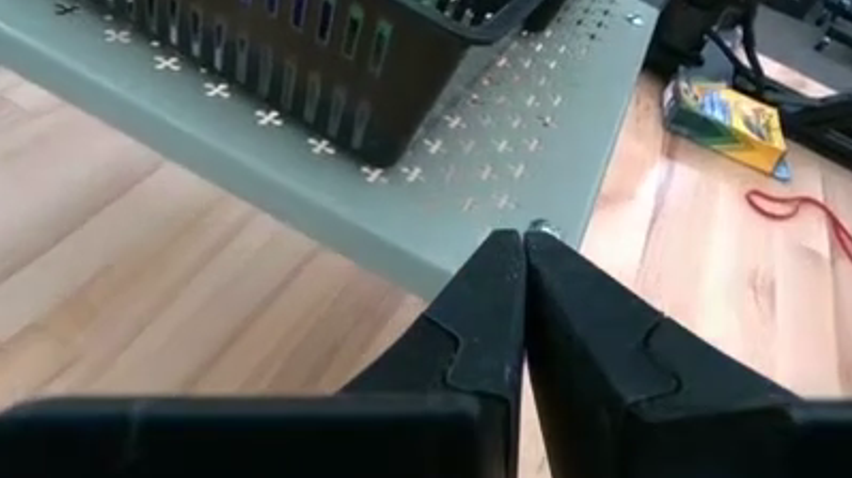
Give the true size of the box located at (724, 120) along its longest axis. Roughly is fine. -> approx. 11 centimeters
